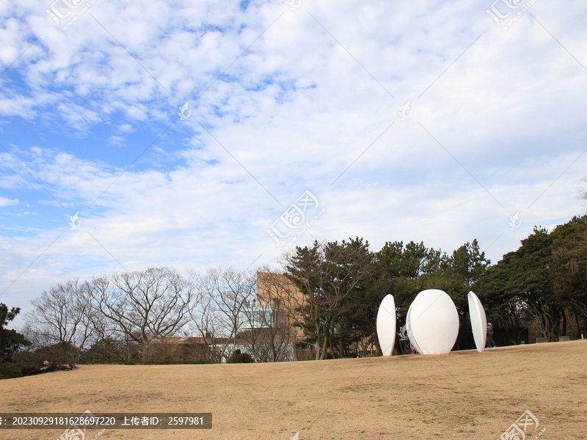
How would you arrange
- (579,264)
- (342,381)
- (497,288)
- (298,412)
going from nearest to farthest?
1. (298,412)
2. (342,381)
3. (579,264)
4. (497,288)

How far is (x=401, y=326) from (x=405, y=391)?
74.3ft

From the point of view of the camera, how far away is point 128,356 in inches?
1201

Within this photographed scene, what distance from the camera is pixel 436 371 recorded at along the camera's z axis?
10874 mm

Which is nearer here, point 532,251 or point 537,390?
point 537,390

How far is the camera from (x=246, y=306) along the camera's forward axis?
33.0 m

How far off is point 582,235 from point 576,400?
2182cm

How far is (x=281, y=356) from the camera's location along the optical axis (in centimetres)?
3450

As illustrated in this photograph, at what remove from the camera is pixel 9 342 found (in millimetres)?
19290

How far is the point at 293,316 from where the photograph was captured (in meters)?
30.7

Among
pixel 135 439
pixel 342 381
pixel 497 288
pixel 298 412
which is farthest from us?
pixel 497 288

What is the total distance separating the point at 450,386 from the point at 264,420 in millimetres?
4293

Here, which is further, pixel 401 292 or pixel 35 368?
pixel 401 292

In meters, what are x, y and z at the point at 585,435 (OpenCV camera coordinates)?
(3.19, 2.36, 4.36)

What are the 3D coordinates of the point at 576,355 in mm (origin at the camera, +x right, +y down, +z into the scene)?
(8682, 4165, 12246)

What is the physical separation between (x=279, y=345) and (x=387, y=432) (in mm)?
29976

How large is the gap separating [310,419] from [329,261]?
928 inches

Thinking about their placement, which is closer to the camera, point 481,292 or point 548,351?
point 548,351

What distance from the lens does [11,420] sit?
662 centimetres

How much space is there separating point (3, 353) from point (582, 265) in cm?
3353

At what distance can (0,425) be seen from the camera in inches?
250

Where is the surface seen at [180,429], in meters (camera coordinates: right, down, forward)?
(-1.62, 3.02, 5.78)

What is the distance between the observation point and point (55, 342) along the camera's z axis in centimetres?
3285
